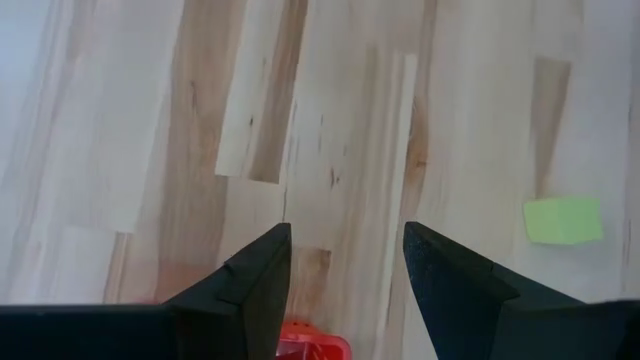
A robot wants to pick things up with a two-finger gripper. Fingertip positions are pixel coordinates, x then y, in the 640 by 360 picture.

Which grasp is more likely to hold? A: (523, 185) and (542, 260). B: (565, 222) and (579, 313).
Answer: A

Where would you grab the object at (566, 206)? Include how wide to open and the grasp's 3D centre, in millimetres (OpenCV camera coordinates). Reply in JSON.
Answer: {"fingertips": [[544, 178], [560, 259]], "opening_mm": 59, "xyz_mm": [168, 26, 234]}

